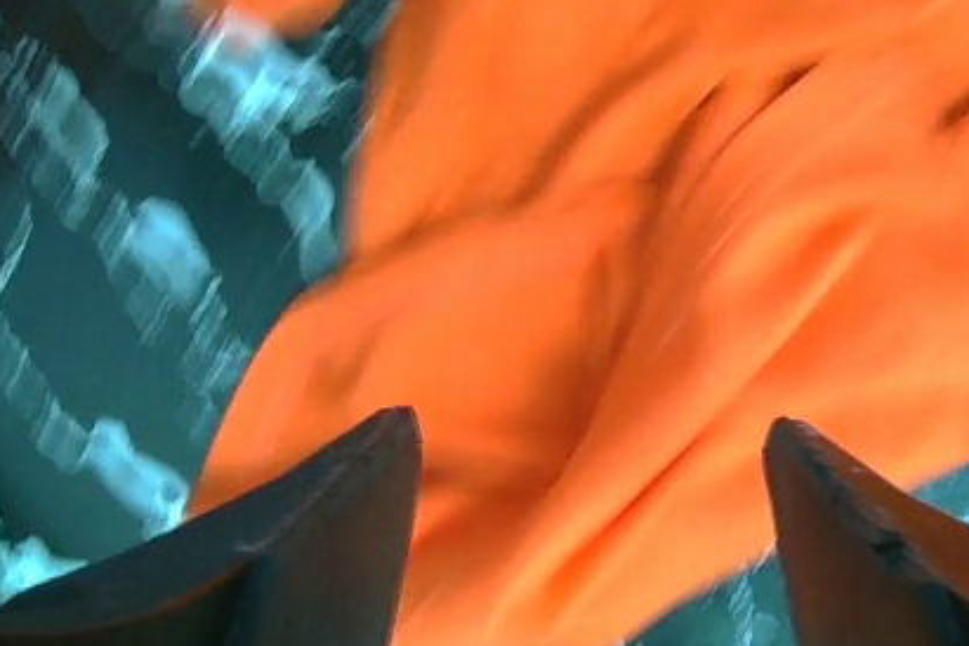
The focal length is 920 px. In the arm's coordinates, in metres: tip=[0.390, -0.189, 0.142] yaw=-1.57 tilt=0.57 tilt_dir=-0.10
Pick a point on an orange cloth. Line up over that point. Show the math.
Orange cloth: pixel (875, 93)
Going straight down, the gripper lands at: (568, 260)
Offset right in the image: about 0.082 m
Offset up in the image: about 0.049 m
Image right, in the arm's axes = (cos(yaw), sin(yaw)) = (cos(-1.57), sin(-1.57)) = (0.001, -1.000)
Image up, in the arm's axes = (-sin(yaw), cos(yaw)) = (1.000, 0.001)
Move = offset right * image right + offset up * image up = 0.082 * (0.001, -1.000) + 0.049 * (1.000, 0.001) = (0.049, -0.082) m
New position = tip + move = (0.390, -0.189) + (0.049, -0.082) = (0.439, -0.271) m
Distance to move = sqrt(0.049^2 + (-0.082)^2) = 0.096 m
Lined up before the move (within 0.02 m)? 0.096 >= 0.02, so no
